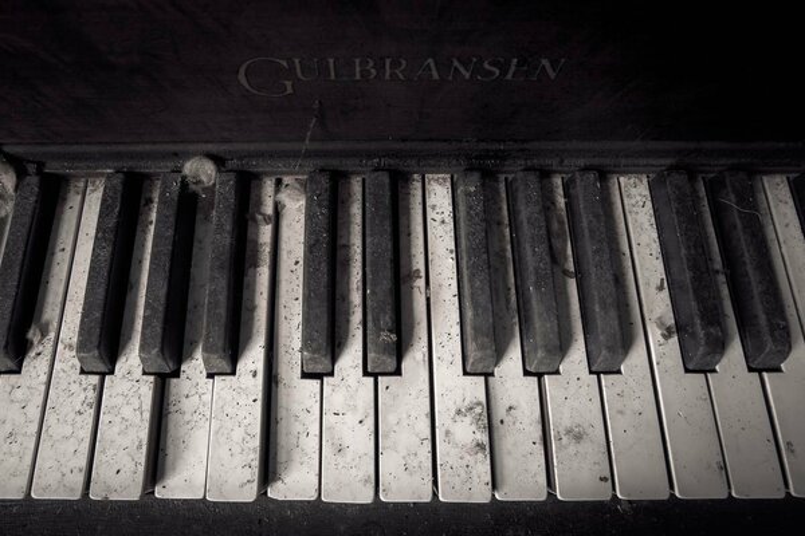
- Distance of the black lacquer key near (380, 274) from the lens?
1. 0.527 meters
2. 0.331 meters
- 2
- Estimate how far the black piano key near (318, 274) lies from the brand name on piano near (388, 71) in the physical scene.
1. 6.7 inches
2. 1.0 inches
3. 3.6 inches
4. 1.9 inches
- 3
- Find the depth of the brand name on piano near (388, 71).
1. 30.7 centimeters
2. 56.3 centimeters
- 1
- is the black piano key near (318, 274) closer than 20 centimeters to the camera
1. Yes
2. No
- 2
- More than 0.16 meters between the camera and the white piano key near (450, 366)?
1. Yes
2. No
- 1
